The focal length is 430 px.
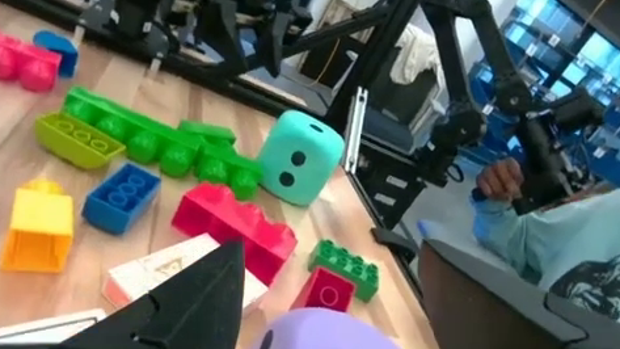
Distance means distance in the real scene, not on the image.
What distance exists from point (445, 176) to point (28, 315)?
77.4cm

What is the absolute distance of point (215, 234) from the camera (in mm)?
335

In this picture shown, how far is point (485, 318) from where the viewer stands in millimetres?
77

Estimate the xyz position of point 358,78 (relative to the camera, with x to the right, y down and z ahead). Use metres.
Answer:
(0.080, -0.159, 0.710)

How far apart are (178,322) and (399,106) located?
2.90 meters

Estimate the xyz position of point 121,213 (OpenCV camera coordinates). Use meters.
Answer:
(-0.131, 0.027, 0.291)

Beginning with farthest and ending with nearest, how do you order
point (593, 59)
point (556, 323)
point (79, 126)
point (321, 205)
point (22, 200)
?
1. point (593, 59)
2. point (321, 205)
3. point (79, 126)
4. point (22, 200)
5. point (556, 323)

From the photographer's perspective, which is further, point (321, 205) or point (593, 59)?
point (593, 59)

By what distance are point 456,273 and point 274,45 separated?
45.0 cm

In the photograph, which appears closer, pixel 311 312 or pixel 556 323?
pixel 556 323

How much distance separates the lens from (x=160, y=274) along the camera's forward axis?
266 millimetres

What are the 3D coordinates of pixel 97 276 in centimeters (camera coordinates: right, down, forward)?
(-13.5, 6.4, 26.3)

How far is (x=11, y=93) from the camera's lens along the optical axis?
0.39 metres

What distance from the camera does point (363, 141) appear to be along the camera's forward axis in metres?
0.79

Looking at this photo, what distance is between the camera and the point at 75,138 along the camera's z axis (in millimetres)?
340

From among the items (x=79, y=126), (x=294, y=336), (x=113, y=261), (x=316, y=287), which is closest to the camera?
(x=294, y=336)

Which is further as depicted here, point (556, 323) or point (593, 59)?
point (593, 59)

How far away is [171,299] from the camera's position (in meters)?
0.07

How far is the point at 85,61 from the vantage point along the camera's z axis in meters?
0.53

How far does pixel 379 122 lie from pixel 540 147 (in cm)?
208.1

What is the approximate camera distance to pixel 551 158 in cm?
66.4

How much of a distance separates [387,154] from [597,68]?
186.72 inches

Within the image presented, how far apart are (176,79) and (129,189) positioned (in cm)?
35.1
